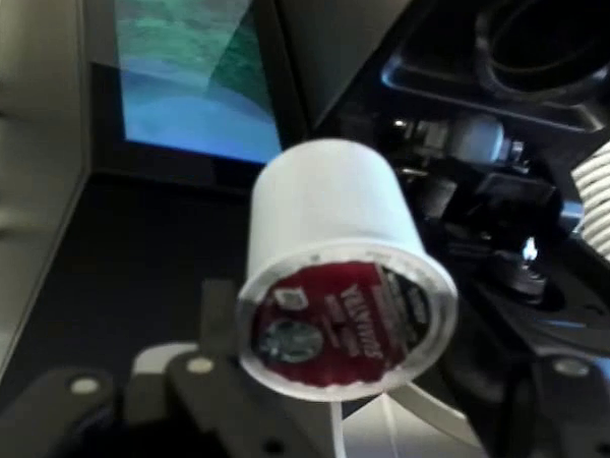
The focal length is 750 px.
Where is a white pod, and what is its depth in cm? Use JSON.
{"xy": [343, 264], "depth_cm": 14.6}
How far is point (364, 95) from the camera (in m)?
0.251
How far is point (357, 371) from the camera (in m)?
0.159
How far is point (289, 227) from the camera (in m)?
0.155
